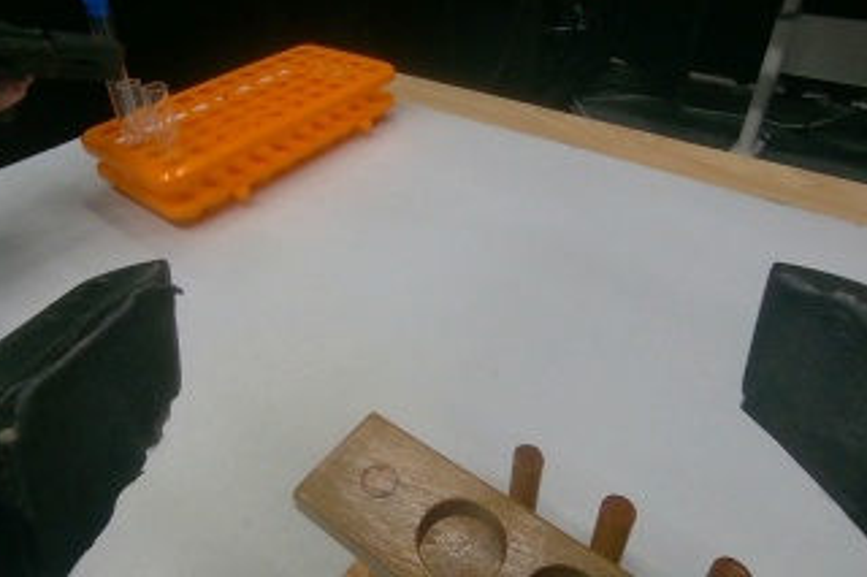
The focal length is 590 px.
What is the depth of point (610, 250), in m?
0.38
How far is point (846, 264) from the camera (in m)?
0.35
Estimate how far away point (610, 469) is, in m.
0.26
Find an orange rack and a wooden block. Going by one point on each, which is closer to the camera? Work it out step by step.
Orange rack: at (256, 120), depth ≈ 45.2 cm
Wooden block: at (415, 516), depth ≈ 15.5 cm
Comparison: 15.5 < 45.2
Closer: wooden block
